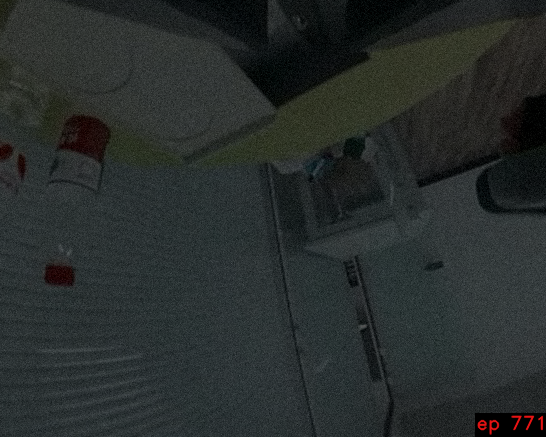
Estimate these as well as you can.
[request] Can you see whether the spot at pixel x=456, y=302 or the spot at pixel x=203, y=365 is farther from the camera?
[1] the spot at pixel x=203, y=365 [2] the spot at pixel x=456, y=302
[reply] [2] the spot at pixel x=456, y=302
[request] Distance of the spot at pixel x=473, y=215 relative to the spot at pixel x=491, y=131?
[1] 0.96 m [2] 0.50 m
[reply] [1] 0.96 m
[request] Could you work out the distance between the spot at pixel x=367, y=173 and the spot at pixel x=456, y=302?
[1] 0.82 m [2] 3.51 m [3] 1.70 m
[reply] [3] 1.70 m
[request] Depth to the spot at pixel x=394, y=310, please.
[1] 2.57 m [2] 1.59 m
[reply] [1] 2.57 m
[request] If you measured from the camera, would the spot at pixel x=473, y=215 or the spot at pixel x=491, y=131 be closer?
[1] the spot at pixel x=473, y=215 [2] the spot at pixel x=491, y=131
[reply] [2] the spot at pixel x=491, y=131
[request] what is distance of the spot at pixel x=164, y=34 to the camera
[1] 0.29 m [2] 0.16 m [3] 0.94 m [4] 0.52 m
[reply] [2] 0.16 m
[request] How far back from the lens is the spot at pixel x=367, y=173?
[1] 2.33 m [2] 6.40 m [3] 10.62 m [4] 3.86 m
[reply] [1] 2.33 m
